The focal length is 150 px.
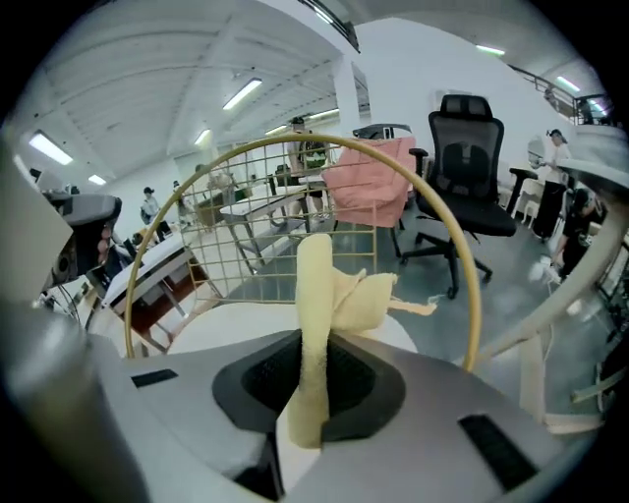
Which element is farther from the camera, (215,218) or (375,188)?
(215,218)

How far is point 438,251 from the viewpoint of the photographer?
799mm

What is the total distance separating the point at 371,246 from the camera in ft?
3.93

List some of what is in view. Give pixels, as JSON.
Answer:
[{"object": "seat", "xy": [227, 329]}, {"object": "black office chair", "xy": [467, 178]}, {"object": "cloth", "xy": [324, 315]}]

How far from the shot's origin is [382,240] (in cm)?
123.8

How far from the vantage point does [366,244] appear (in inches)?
48.72

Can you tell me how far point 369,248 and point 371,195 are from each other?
0.45m

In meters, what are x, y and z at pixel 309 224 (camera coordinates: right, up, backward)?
(-0.053, 0.304, -1.513)

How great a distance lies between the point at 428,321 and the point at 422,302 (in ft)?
0.42

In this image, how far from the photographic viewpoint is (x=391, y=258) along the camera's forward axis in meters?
1.03

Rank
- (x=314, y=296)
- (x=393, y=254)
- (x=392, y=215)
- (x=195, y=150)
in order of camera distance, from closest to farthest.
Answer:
(x=314, y=296) → (x=392, y=215) → (x=393, y=254) → (x=195, y=150)

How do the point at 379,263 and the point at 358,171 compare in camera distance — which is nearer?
the point at 379,263

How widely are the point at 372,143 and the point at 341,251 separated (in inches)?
40.73

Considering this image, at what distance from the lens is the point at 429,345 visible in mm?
498

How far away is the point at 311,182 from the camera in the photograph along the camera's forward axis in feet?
5.67

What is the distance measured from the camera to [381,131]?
1.31 metres

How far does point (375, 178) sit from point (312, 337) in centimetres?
138.5

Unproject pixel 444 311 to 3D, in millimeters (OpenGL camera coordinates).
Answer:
(696, -311, -600)
